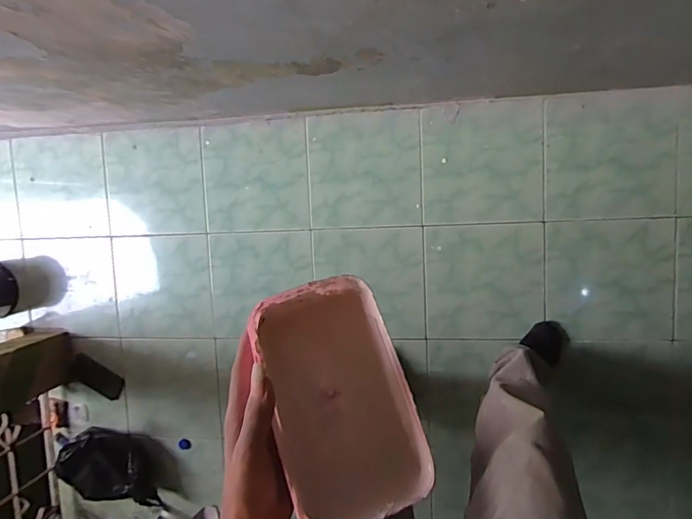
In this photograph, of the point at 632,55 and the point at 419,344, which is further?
the point at 419,344

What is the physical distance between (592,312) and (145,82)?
113.0 cm

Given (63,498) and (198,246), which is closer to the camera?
(198,246)

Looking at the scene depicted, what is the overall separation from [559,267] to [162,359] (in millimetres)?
1118

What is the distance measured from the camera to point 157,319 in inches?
52.74

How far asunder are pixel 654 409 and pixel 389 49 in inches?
41.51

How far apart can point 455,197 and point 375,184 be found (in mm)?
203

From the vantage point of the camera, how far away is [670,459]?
1.067 m

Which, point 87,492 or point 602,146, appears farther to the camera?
point 87,492

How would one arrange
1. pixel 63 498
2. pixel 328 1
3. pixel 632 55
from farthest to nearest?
pixel 63 498 → pixel 632 55 → pixel 328 1

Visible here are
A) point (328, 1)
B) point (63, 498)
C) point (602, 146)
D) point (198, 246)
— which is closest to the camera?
point (328, 1)

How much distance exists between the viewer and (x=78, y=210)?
133.8 centimetres

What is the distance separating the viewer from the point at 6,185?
1.399m

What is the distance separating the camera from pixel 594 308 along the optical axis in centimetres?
110.6

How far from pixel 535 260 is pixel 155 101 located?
977 mm

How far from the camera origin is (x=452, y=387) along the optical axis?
116.8 cm

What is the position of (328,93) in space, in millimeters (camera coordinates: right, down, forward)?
(-42, -420, 1139)

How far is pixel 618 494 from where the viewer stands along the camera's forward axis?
110.8cm

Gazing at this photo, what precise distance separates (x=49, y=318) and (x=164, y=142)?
685 millimetres

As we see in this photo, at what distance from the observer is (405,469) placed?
1.315ft

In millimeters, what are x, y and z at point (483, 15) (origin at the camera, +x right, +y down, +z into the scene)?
(196, -346, 628)

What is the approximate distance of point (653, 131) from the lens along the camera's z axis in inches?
40.82

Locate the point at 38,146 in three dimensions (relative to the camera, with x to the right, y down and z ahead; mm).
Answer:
(-852, -317, 1293)
